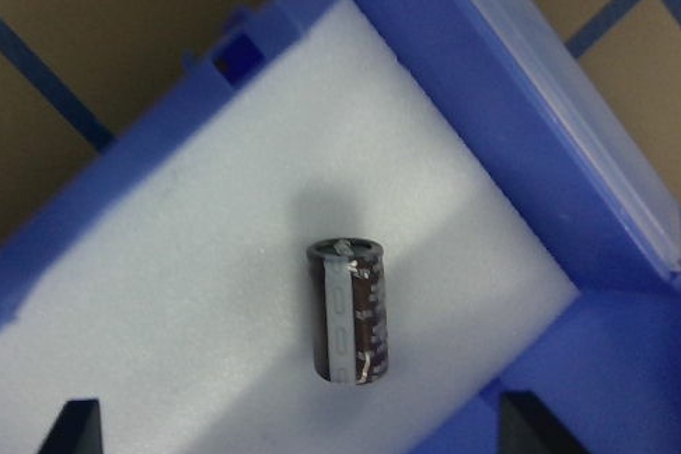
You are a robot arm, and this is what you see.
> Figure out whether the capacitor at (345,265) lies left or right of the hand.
right
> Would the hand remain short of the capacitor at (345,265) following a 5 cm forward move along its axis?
yes
